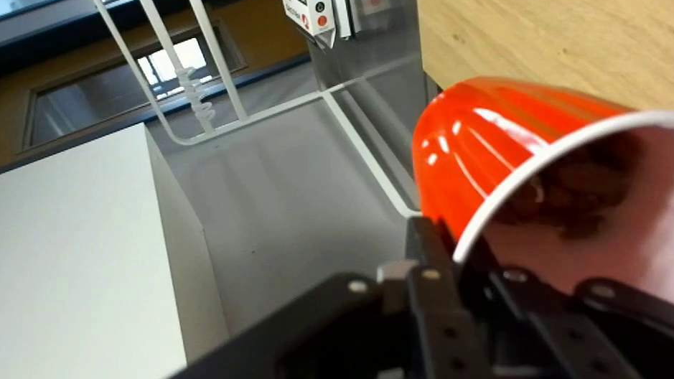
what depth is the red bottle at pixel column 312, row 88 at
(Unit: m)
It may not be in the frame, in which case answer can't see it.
can't see it

